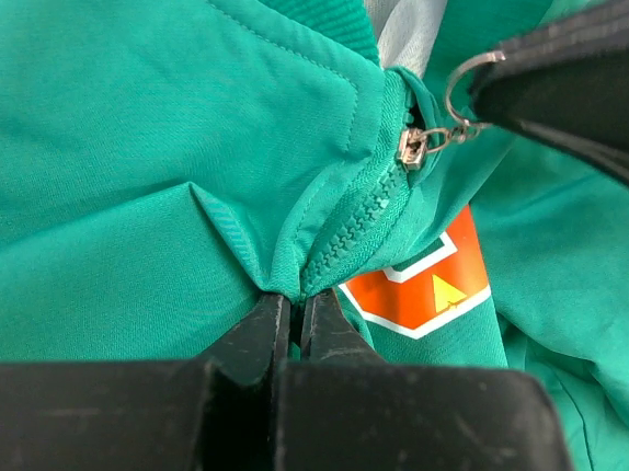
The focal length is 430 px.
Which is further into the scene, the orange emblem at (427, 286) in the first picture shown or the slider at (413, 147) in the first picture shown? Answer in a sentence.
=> Out of the orange emblem at (427, 286) in the first picture shown and the slider at (413, 147) in the first picture shown, the one further from the camera is the orange emblem.
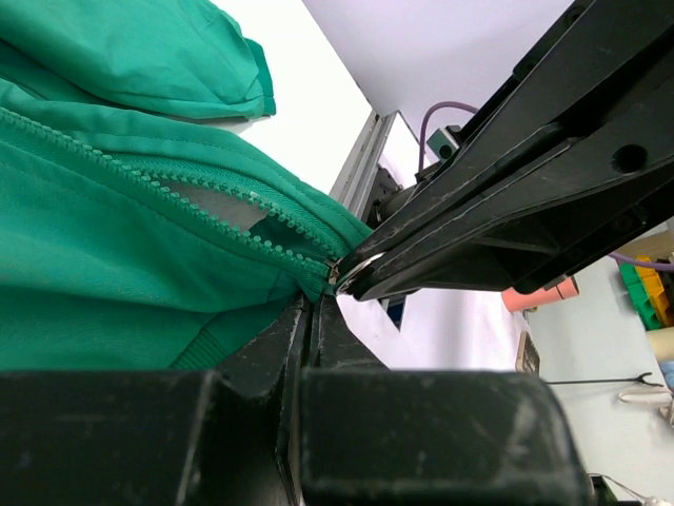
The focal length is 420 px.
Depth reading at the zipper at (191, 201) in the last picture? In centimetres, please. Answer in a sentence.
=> The z-distance from the camera to the zipper at (191, 201) in the last picture is 15.5 centimetres.
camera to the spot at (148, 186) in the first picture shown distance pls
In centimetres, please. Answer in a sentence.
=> The spot at (148, 186) in the first picture shown lies at roughly 12.1 centimetres from the camera.
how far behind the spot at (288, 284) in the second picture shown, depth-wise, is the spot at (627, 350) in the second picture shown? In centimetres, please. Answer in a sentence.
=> Measured from the camera, the spot at (627, 350) in the second picture shown sits behind the spot at (288, 284) in the second picture shown by 234.1 centimetres.
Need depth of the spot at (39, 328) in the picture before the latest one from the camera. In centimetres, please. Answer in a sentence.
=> The photo places the spot at (39, 328) in the picture before the latest one at a depth of 11.4 centimetres.
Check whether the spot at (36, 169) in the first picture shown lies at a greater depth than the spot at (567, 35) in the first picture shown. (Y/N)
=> Y.
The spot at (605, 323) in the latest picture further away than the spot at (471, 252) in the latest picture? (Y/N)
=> Y.
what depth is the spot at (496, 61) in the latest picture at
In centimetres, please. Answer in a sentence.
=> The camera depth at the spot at (496, 61) in the latest picture is 62.6 centimetres.
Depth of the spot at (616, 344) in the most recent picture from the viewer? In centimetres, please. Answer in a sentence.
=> From the lens, the spot at (616, 344) in the most recent picture is about 255.7 centimetres away.
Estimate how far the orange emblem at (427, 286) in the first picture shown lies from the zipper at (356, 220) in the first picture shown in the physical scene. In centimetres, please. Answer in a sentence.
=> The distance from the zipper at (356, 220) in the first picture shown to the orange emblem at (427, 286) in the first picture shown is 4.3 centimetres.
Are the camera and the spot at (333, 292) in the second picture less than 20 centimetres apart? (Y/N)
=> Y.
